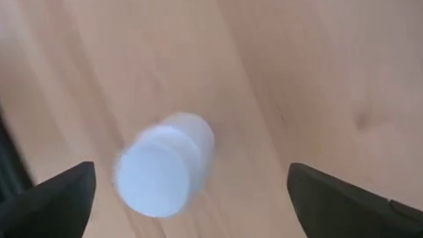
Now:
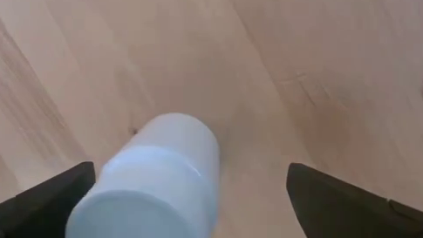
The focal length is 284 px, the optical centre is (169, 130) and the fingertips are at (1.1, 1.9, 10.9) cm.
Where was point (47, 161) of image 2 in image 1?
[93, 137]
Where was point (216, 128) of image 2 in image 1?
[215, 127]
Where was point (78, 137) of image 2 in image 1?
[117, 121]
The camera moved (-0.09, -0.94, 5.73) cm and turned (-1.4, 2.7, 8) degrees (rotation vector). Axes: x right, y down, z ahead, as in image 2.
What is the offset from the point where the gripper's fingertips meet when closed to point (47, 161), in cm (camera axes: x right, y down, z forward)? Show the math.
In image 1: (93, 137)
Lens distortion: small
With the camera's turn undone = (93, 137) rotated by (1.4, -2.7, -8) degrees = (80, 142)
Parallax in x = 80 − 47 = 33 px
Pixels from centre = 80 − 169 = -89 px
Depth = (focal length × move right − pixels from centre × move ahead) ÷ parallax = (284 × (-0.09) − (-89) × 5.73) ÷ 33 = (-25.56 − (-509.97)) ÷ 33 = 484.41 ÷ 33 = 14.7 cm
Right of the camera = (x − centre x) × depth ÷ focal length = (47 − 169) × 14.7 ÷ 284 = -6.3 cm
Down from the camera = (y − centre y) × depth ÷ focal length = (161 − 130) × 14.7 ÷ 284 = 1.6 cm
From the fingertips = (right, down, depth) − fingertips = (-6.3, 1.6, 14.7) − (1.1, 1.9, 10.9) = (-7.4, -0.3, 3.8) cm
Between the fingers? no
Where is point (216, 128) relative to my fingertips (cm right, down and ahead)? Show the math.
In image 1: (215, 127)
Lens distortion: small
With the camera's turn undone = (215, 127) rotated by (1.4, -2.7, -8) degrees = (200, 115)
Parallax in x = 200 − 216 = -16 px
Pixels from centre = 200 − 169 = 31 px
Depth = (focal length × move right − pixels from centre × move ahead) ÷ parallax = (284 × (-0.09) − 31 × 5.73) ÷ (-16) = (-25.56 − 177.63) ÷ (-16) = -203.19 ÷ (-16) = 12.7 cm
Right of the camera = (x − centre x) × depth ÷ focal length = (216 − 169) × 12.7 ÷ 284 = 2.1 cm
Down from the camera = (y − centre y) × depth ÷ focal length = (128 − 130) × 12.7 ÷ 284 = -0.1 cm
From the fingertips = (right, down, depth) − fingertips = (2.1, -0.1, 12.7) − (1.1, 1.9, 10.9) = (1.0, -2.0, 1.8) cm
Between the fingers? no
